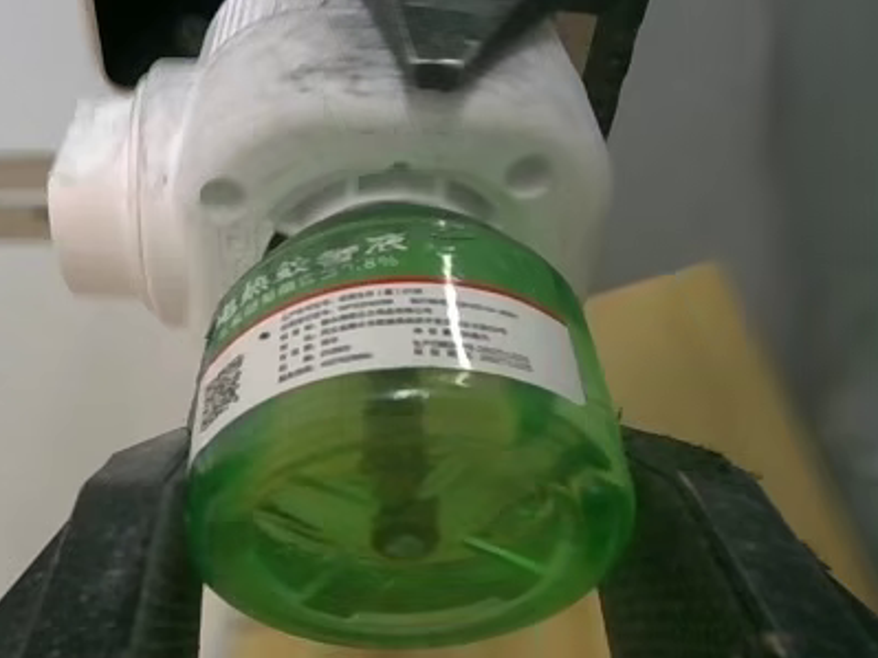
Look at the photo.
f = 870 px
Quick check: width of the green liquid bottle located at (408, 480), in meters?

Just about 0.039 meters.

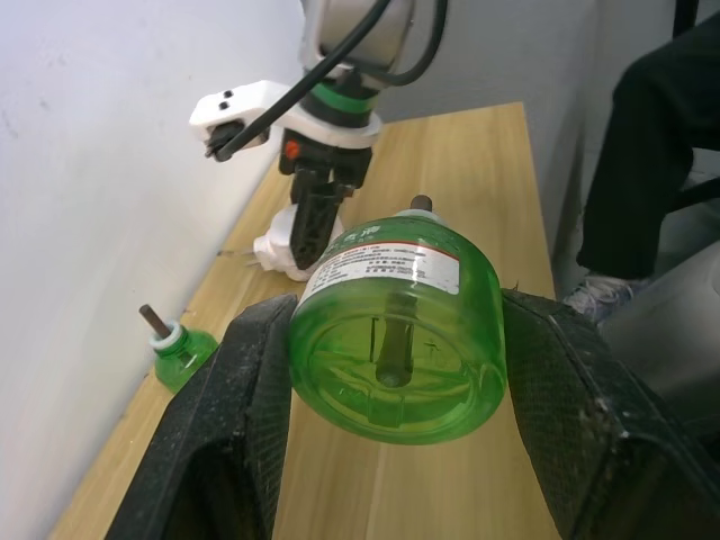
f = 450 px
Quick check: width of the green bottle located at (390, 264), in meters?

Just about 0.041 meters.

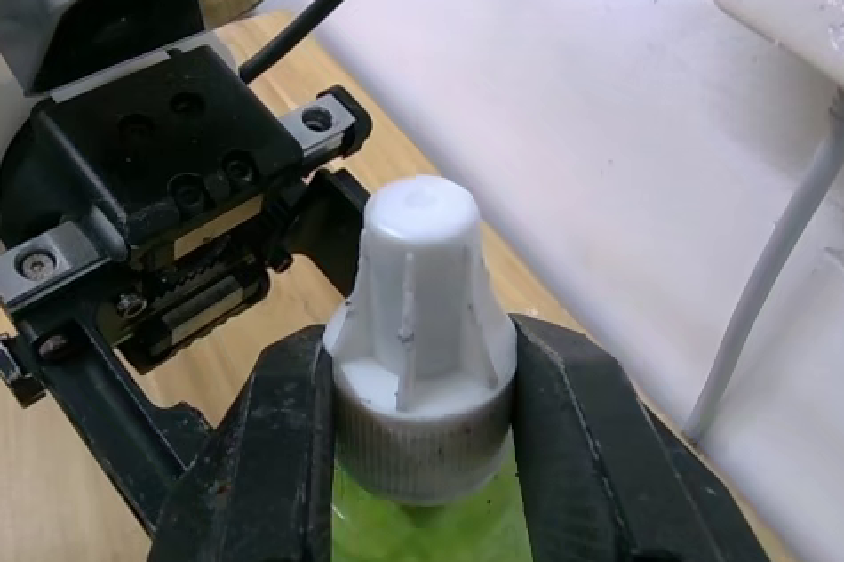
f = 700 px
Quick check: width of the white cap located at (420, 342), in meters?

Just about 0.023 meters.

